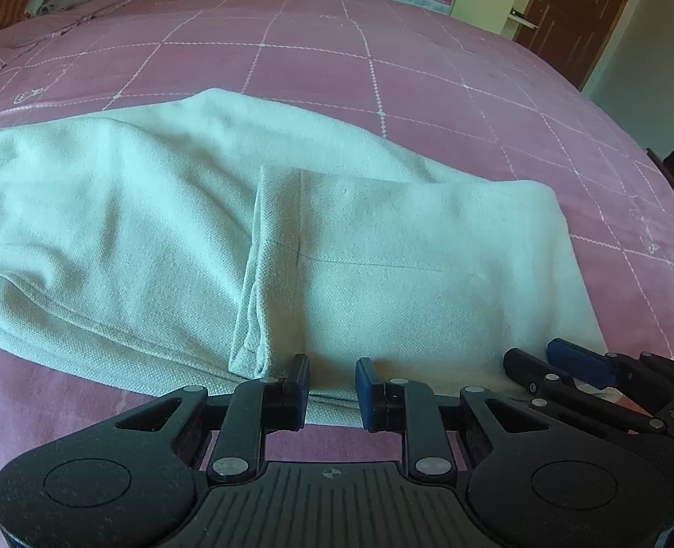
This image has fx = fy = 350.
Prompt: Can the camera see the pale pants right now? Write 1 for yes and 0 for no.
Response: 1

